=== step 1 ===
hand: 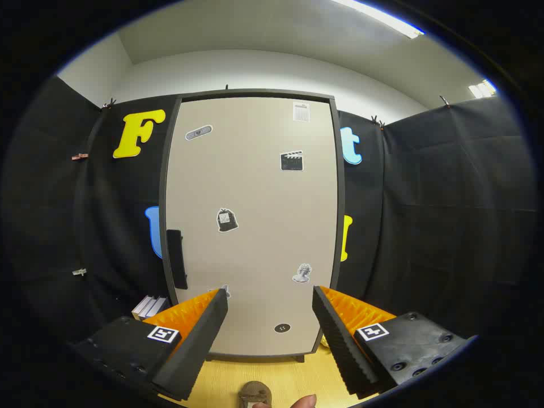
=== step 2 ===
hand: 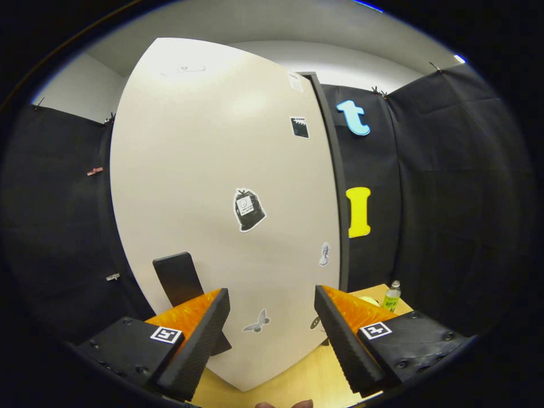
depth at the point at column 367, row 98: 102 centimetres
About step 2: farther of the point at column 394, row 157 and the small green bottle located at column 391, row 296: the point at column 394, row 157
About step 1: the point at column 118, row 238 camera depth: 69 centimetres
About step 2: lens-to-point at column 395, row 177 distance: 105 centimetres
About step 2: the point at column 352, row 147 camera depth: 103 centimetres
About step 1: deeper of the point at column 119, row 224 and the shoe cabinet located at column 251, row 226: the point at column 119, row 224
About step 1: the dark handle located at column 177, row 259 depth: 35 centimetres
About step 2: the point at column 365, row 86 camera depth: 103 centimetres
